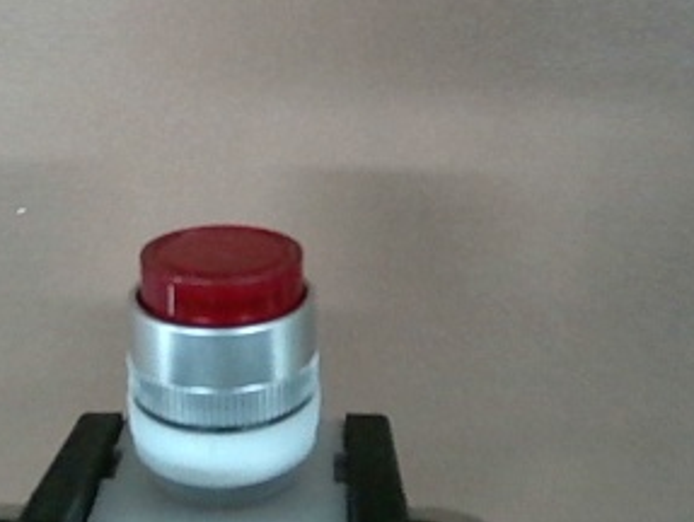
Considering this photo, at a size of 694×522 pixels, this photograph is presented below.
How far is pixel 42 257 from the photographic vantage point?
0.699ft

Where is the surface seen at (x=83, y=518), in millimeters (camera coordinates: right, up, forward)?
(-37, -36, 135)

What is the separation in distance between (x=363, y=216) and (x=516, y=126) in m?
0.040

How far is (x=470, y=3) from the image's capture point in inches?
7.95

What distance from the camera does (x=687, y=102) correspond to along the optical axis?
0.701 ft

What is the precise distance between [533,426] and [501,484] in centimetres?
1.7

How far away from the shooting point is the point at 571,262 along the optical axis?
22.4cm

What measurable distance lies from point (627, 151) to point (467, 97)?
3.9 cm

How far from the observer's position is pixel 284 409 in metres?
0.135

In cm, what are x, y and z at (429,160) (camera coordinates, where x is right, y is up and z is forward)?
(1.8, 2.3, 21.3)

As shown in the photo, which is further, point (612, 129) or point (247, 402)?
point (612, 129)

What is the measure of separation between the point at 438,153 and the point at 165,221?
64 mm

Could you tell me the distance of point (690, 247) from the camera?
0.226 m

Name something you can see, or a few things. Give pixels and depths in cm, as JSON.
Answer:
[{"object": "red button", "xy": [223, 366], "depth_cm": 12.8}]

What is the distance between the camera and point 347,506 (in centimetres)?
13.9

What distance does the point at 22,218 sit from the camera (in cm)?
21.0

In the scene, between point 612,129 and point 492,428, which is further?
point 492,428
